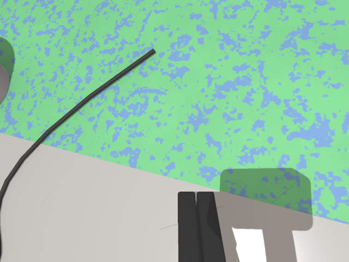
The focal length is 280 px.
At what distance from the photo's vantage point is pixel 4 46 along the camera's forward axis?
266 millimetres

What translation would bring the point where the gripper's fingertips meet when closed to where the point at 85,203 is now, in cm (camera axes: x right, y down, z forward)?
(-7.2, 1.3, 4.9)

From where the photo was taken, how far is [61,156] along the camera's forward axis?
0.207 meters

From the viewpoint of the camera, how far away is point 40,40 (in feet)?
0.837

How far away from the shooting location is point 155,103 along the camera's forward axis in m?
0.201

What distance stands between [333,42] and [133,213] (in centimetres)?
17.0

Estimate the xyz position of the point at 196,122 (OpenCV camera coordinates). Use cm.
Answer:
(1.5, -0.6, 18.8)

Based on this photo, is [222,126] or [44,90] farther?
[44,90]

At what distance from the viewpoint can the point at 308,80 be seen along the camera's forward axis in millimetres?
176

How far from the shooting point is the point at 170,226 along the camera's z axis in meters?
0.170

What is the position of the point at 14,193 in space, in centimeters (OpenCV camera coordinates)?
(-12.0, 4.7, 20.8)

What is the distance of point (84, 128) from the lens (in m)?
0.211

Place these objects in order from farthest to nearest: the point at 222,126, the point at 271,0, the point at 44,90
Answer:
1. the point at 44,90
2. the point at 271,0
3. the point at 222,126

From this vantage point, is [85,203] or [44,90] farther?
[44,90]

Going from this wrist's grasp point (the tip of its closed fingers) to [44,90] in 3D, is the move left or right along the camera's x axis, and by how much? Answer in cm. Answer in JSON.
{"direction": "left", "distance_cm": 12.1}

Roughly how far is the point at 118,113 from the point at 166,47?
63 millimetres

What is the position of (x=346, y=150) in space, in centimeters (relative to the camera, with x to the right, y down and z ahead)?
(9.8, 1.1, 15.8)

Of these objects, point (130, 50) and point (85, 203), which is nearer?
point (85, 203)

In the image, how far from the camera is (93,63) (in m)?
0.229

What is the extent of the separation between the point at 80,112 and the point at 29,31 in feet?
0.369

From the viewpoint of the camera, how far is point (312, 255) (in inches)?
5.73

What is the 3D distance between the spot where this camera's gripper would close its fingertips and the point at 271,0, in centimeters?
15.9

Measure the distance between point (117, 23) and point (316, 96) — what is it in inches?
6.57

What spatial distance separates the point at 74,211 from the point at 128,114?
0.077 meters

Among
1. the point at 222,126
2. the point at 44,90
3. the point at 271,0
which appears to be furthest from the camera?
the point at 44,90

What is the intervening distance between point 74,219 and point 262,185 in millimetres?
127
